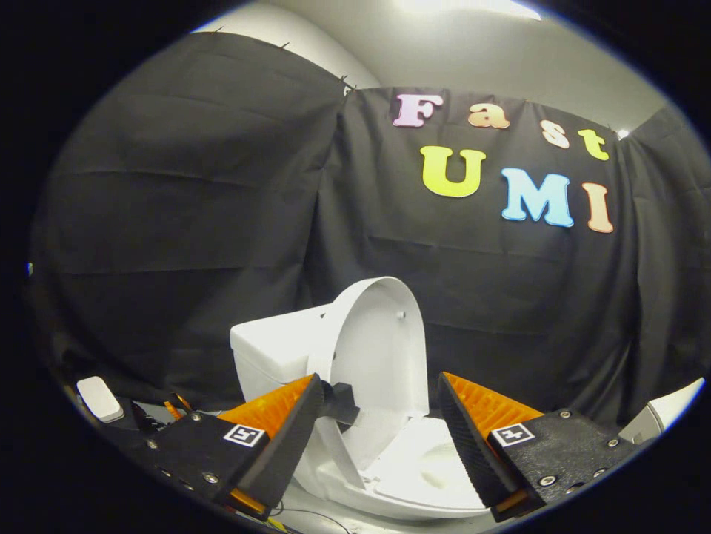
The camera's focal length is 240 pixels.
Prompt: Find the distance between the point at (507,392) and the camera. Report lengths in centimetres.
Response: 87.4cm

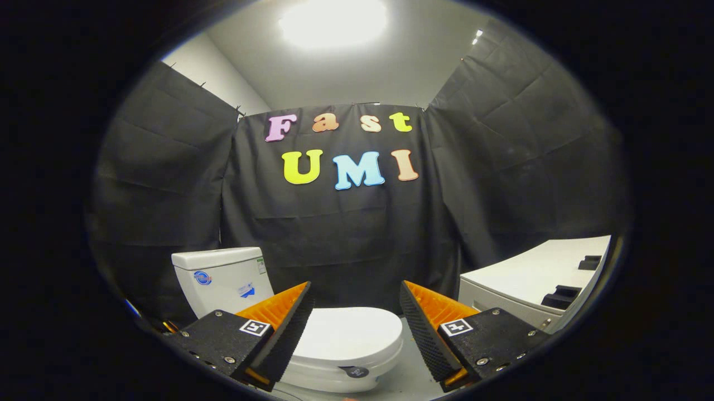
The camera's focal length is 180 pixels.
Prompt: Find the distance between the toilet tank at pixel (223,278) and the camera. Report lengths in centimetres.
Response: 36.5cm

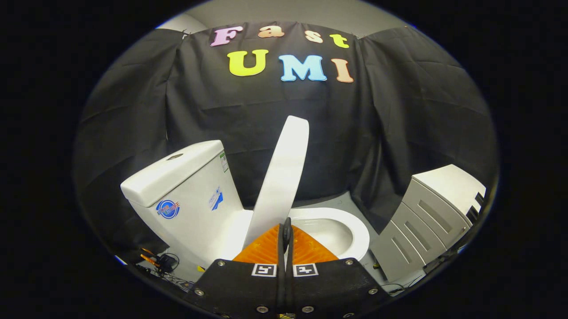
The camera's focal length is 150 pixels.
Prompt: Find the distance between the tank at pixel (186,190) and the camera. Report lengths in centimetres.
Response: 25.1cm

